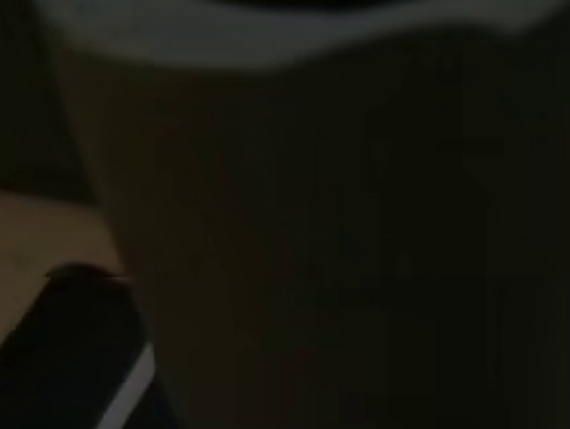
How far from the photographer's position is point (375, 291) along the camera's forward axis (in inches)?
1.72

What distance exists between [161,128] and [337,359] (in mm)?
15

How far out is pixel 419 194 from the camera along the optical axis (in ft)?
0.14

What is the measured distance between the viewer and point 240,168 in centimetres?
4.1

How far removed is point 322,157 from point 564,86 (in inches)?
0.46

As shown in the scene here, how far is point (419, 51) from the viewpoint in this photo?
0.04 m

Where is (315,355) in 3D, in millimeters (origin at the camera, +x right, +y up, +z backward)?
(2, -7, -46)

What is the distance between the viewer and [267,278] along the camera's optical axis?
4.4cm

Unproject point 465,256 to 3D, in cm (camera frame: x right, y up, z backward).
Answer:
(0.9, -0.2, -4.3)

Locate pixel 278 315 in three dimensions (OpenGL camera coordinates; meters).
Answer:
(0.000, -0.005, -0.045)

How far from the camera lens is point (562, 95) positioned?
0.04 meters

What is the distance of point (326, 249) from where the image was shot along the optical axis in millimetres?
43

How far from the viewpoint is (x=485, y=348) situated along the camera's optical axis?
0.152 ft

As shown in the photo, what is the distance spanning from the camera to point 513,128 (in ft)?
0.13
